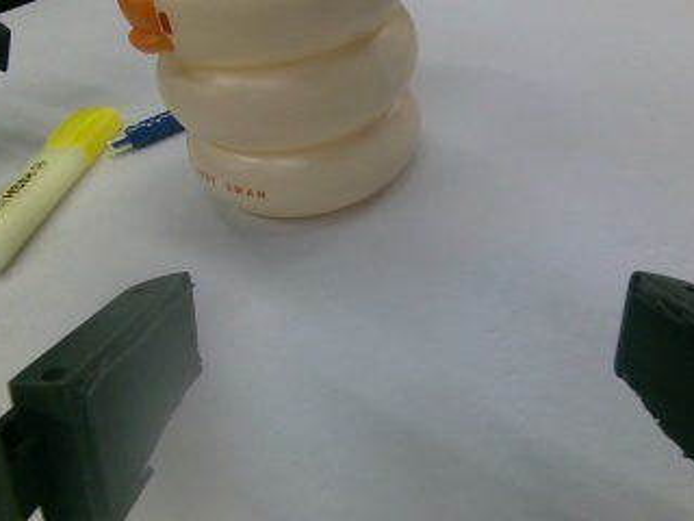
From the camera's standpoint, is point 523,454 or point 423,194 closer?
point 523,454

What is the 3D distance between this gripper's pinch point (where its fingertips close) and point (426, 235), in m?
0.07

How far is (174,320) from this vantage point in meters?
0.08

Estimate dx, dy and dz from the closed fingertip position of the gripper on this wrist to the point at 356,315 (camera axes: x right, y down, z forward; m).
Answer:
(-0.009, 0.012, 0.047)

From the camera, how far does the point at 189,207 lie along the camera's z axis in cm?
21.3

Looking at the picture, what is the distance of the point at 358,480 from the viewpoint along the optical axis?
122 millimetres

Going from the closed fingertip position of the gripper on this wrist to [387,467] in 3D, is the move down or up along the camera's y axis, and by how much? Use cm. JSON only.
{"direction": "down", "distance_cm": 4.8}

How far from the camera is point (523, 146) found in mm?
210

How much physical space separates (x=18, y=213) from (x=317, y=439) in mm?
169

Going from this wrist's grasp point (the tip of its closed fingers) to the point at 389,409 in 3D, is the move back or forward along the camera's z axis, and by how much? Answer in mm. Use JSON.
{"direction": "forward", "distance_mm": 23}

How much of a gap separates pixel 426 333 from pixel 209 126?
102 millimetres

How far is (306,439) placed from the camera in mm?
132

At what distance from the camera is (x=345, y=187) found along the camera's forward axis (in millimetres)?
181

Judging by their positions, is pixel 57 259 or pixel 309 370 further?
pixel 57 259

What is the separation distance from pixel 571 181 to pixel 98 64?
13.16 inches

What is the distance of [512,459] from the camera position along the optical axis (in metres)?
0.12

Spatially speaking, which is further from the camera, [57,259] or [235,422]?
[57,259]

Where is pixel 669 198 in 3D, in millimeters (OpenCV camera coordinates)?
(124, -24, 176)

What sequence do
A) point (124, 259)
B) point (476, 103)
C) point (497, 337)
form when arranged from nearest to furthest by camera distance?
1. point (497, 337)
2. point (124, 259)
3. point (476, 103)

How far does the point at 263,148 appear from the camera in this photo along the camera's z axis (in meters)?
0.17

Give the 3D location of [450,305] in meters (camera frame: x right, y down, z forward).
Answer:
(0.035, 0.015, 0.156)

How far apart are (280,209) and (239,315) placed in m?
0.04

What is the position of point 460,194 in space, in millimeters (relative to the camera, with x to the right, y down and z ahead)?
(47, -27, 194)

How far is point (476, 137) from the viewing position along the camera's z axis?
220 mm

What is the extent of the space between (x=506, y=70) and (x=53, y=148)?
0.24 meters

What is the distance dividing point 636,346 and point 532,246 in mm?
90

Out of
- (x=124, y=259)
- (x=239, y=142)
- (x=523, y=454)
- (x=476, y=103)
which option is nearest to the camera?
(x=523, y=454)
